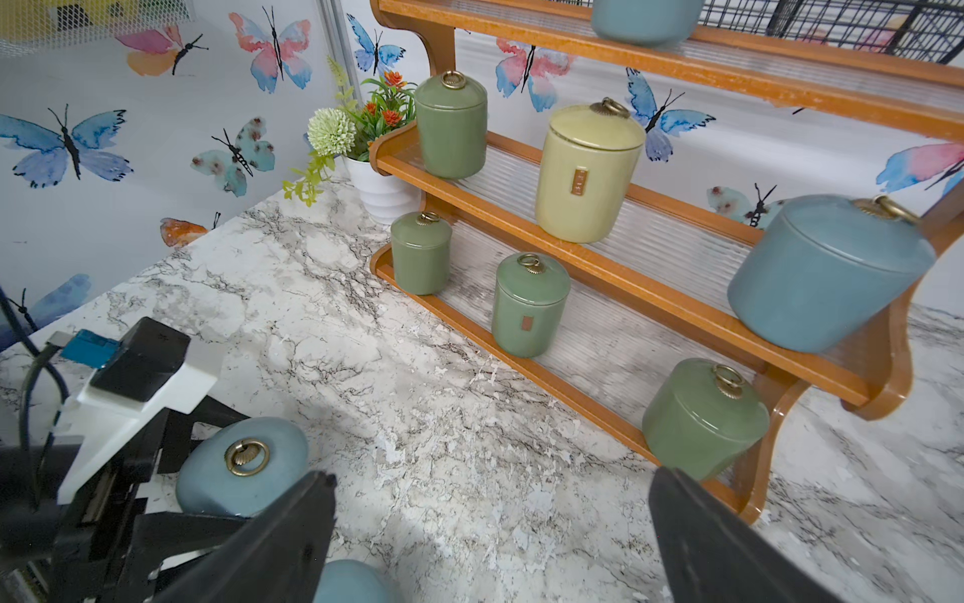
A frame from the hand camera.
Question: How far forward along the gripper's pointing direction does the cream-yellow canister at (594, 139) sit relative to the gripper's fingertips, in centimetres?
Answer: 21.6cm

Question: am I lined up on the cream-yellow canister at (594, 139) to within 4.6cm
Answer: no

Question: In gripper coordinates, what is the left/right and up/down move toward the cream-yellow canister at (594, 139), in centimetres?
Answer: right by 7.6cm / up by 7.5cm

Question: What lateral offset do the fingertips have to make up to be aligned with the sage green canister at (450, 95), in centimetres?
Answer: left by 4.0cm

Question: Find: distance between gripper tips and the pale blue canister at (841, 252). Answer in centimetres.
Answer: 23.4cm

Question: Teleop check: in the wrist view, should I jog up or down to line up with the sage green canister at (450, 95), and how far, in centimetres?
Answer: up by 10.7cm

